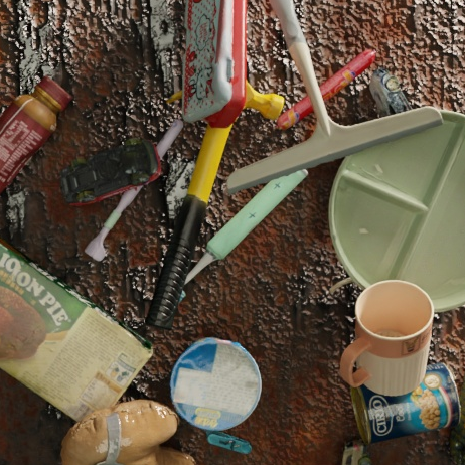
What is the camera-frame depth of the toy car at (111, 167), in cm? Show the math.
Edges: (61, 191), (158, 154)
Real size across the line of sight ≈ 11.6 cm
Apparent size = √((158 − 61)² + (191 − 154)²) = 104 px
Focal length ≈ 920 px
Distance = focal length × real size ÷ apparent size = 920 × 11.6 ÷ 104 = 102.6 cm
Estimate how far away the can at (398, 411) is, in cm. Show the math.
Edges: (355, 417), (457, 390)
Real size across the line of sight ≈ 12.2 cm
Apparent size = √((457 − 355)² + (417 − 390)²) = 106 px
Distance = focal length × real size ÷ apparent size = 920 × 12.2 ÷ 106 = 105.9 cm
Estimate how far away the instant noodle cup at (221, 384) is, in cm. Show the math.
Edges: (215, 338), (215, 430)
Real size across the line of sight ≈ 10.4 cm
Apparent size = 430 − 338 = 92 px
Distance = focal length × real size ÷ apparent size = 920 × 10.4 ÷ 92 = 104.0 cm
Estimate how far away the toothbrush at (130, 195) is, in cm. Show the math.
Edges: (184, 123), (91, 257)
Real size across the line of sight ≈ 18.8 cm
Apparent size = √((184 − 91)² + (257 − 123)²) = 163 px
Distance = focal length × real size ÷ apparent size = 920 × 18.8 ÷ 163 = 106.1 cm
